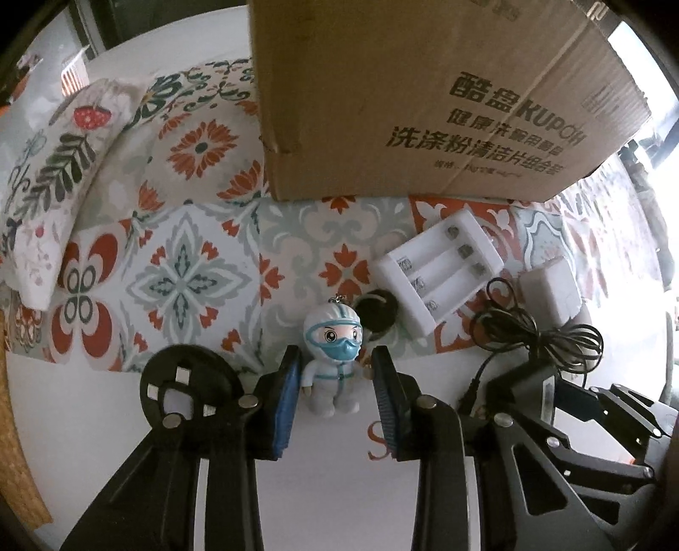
**camera-to-point at (180, 167) minus camera-to-point at (508, 113), in millimeters? A rough figure will do.**
Approximately 69 mm

**camera-to-point at (309, 142) minus camera-to-point at (242, 426), in millimeters? A rough figure will do.**
Approximately 25 mm

**camera-to-point at (274, 135) minus camera-to-point at (267, 88), in millimeters? A rough figure will do.**
Approximately 22 mm

